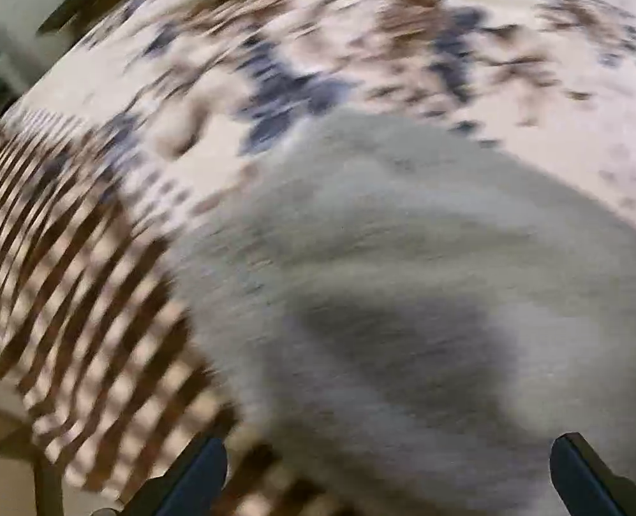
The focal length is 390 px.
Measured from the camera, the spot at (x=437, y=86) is 288 mm away.
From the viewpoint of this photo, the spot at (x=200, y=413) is 212 mm away.
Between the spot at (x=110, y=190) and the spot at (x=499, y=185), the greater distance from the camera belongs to the spot at (x=110, y=190).
